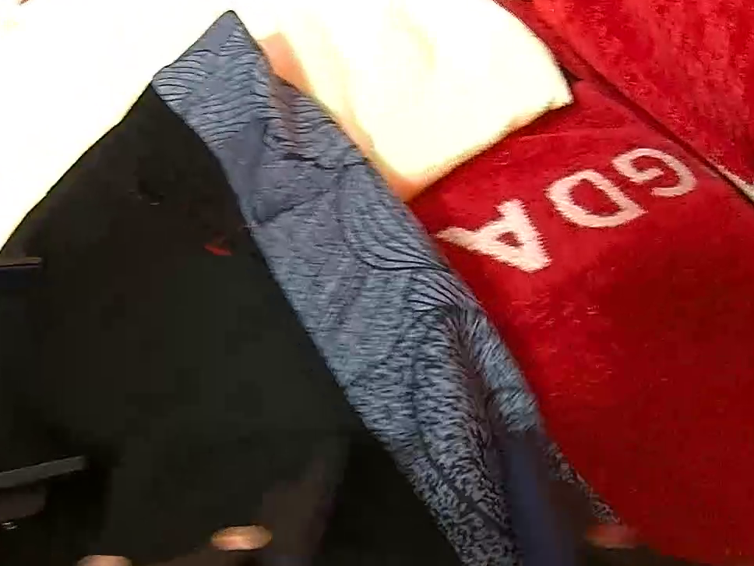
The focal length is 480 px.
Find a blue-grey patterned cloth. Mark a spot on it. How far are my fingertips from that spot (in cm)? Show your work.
Where the fingertips would meet: pixel (434, 458), depth ≈ 12.9 cm
Blue-grey patterned cloth: pixel (404, 337), depth ≈ 11.0 cm
Ahead = object depth - fingertip depth = 11.0 - 12.9 = -1.9 cm
Right of the fingertips ≈ -0.7 cm
Down from the fingertips ≈ -3.4 cm
Straight-line distance = √(ahead² + right² + down²) = √((-1.9)² + (-0.7)² + (-3.4)²) = 4.0 cm
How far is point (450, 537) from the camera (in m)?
0.095
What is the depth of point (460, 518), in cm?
9.5
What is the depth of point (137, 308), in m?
0.127
